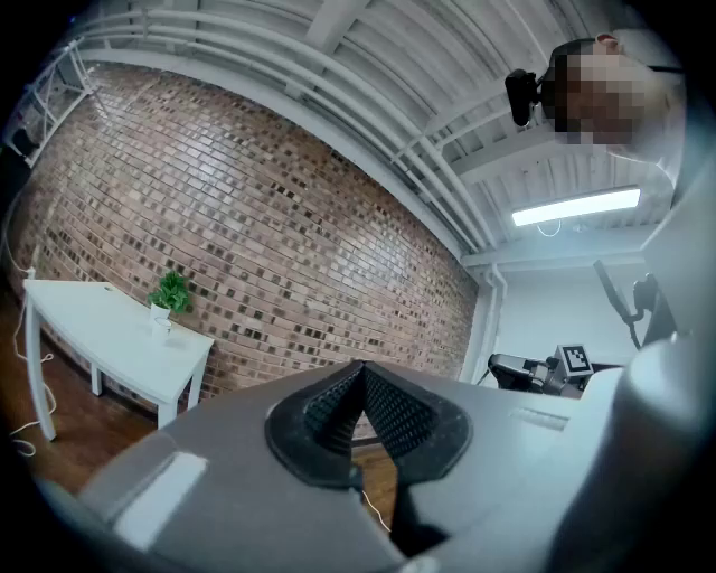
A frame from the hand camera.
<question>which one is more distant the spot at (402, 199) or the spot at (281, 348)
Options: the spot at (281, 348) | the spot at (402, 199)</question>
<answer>the spot at (402, 199)</answer>
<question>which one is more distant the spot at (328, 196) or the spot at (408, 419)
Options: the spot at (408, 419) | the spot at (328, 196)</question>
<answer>the spot at (328, 196)</answer>
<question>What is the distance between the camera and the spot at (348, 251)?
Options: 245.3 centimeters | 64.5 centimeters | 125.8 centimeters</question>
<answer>125.8 centimeters</answer>
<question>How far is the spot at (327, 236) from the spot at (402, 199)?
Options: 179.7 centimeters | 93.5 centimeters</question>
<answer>93.5 centimeters</answer>
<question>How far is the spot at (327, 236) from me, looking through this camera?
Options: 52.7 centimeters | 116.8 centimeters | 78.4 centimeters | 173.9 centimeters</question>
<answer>116.8 centimeters</answer>
